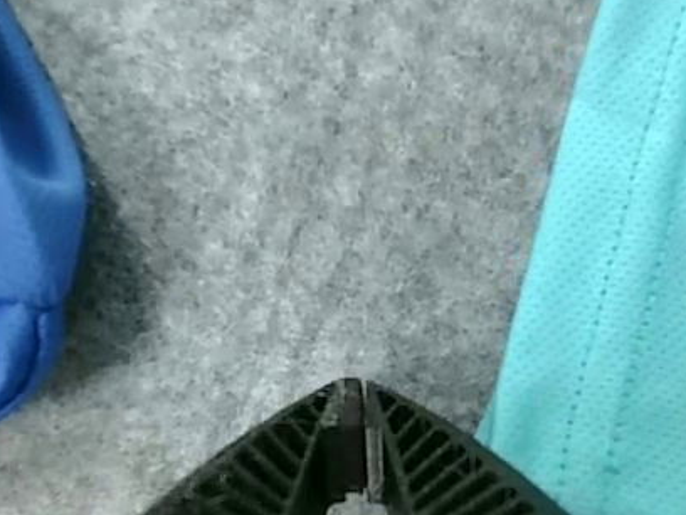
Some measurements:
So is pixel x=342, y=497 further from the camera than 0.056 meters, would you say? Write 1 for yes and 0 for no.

1

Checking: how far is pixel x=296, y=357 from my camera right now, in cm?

roughly 13.7 centimeters

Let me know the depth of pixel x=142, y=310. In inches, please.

roughly 5.6 inches

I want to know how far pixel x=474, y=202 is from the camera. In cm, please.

roughly 13.2 centimeters

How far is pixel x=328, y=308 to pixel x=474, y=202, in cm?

roughly 3.2 centimeters

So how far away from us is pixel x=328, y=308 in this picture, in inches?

roughly 5.4 inches

